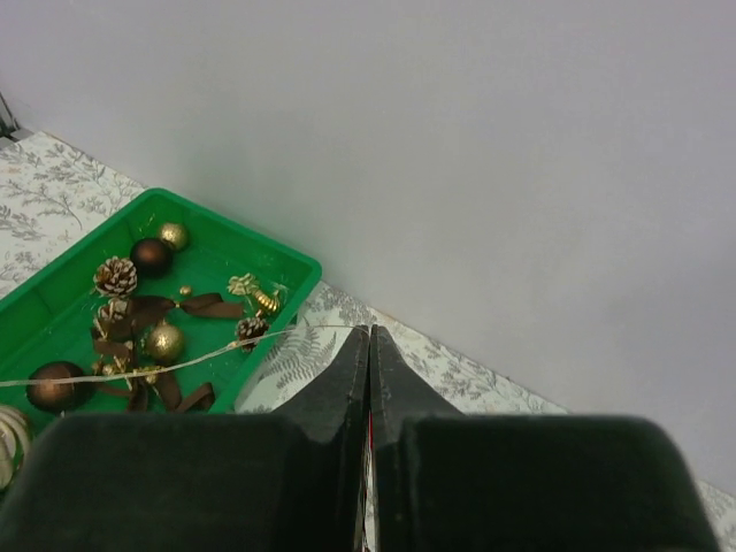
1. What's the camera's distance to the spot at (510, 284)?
454 millimeters.
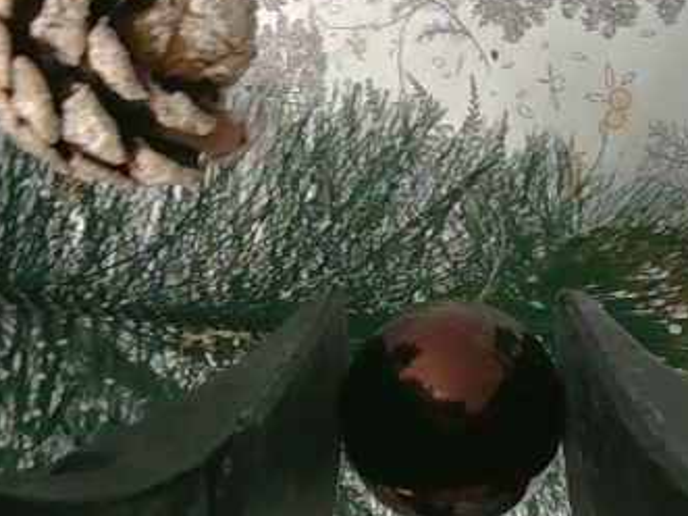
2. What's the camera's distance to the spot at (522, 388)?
96 millimeters.
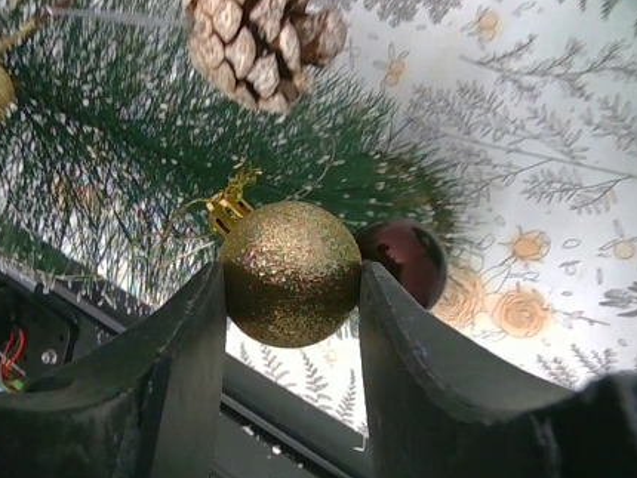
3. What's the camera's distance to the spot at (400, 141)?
367 millimeters.
